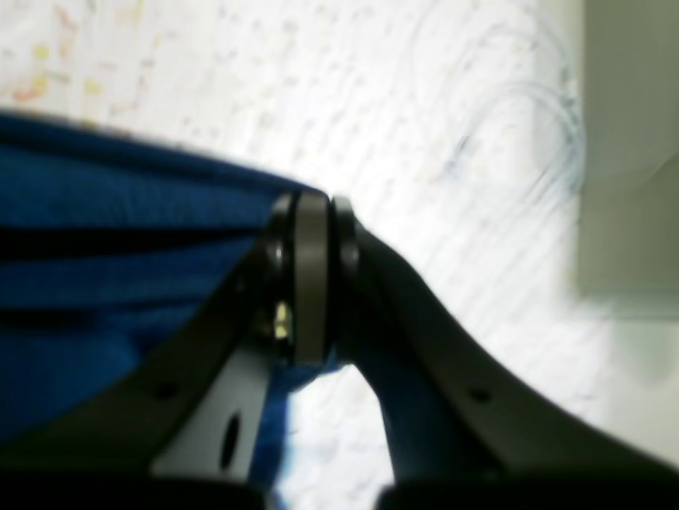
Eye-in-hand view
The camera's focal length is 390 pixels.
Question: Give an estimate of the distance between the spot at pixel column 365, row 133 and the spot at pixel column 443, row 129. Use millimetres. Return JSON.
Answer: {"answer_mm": 83}

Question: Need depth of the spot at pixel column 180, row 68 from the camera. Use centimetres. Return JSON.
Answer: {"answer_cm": 30.0}

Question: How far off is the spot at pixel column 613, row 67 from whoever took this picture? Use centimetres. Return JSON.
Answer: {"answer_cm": 41.4}

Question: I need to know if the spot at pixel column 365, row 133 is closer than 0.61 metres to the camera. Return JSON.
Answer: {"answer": true}

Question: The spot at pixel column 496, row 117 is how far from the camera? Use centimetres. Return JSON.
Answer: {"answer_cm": 40.6}

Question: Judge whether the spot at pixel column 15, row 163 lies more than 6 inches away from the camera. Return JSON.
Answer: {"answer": true}

